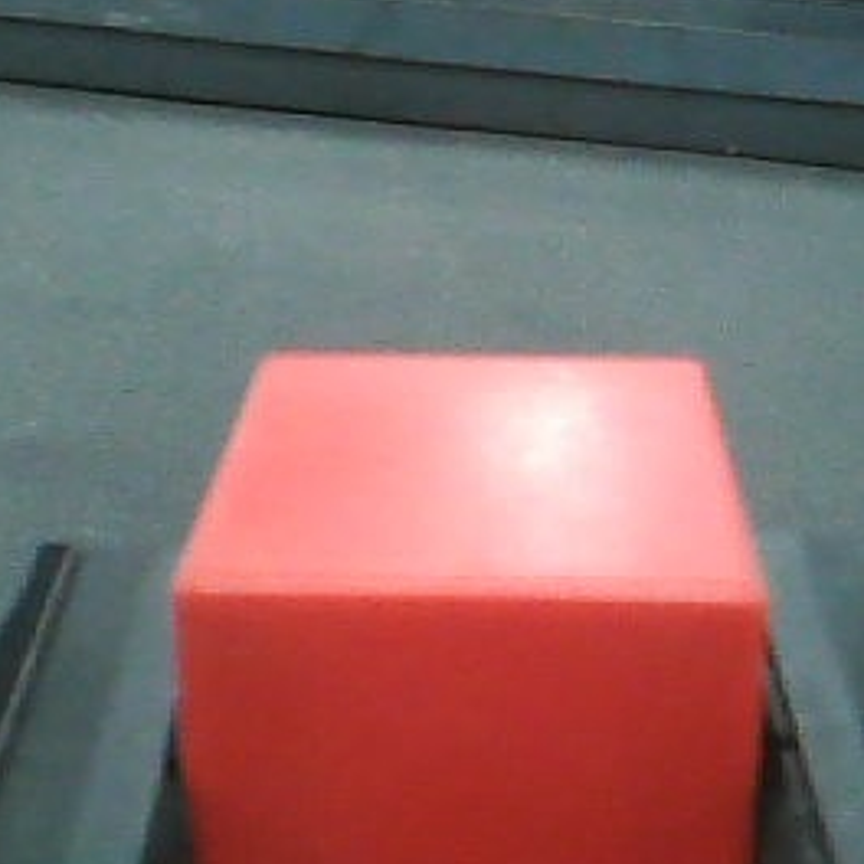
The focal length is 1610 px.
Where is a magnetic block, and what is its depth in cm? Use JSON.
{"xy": [472, 590], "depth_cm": 8.5}
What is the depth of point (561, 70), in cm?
96.5
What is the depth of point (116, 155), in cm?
88.5
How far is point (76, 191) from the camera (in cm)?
82.6
